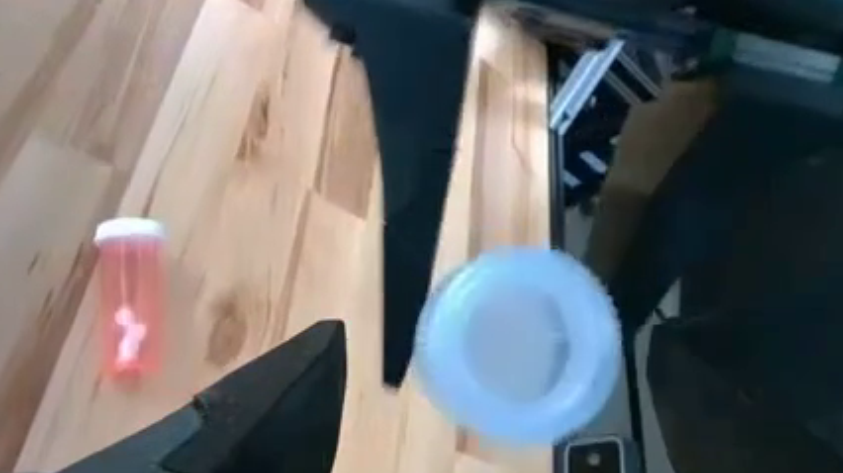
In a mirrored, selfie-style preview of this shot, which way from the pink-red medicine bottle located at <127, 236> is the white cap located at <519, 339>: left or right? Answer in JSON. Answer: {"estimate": "left"}
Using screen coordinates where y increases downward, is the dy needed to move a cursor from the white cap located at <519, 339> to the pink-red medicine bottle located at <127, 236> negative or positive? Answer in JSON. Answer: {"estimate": "negative"}
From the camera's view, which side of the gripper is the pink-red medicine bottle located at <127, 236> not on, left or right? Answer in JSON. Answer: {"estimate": "right"}
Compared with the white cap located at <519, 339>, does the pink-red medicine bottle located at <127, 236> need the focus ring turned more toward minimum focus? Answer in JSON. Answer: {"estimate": "no"}
